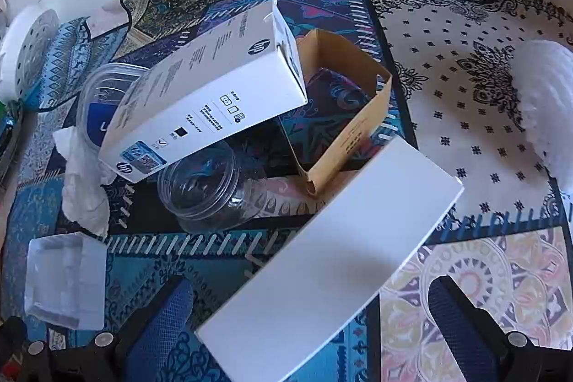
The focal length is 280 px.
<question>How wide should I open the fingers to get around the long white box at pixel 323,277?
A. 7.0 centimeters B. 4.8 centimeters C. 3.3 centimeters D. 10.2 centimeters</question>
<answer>B.</answer>
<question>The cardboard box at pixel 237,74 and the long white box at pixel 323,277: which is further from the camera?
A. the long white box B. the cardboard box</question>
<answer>A.</answer>
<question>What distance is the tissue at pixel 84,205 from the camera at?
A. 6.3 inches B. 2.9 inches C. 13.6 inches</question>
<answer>A.</answer>
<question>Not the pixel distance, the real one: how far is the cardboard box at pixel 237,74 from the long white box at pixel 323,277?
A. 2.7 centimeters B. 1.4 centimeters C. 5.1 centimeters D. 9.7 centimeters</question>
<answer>D.</answer>
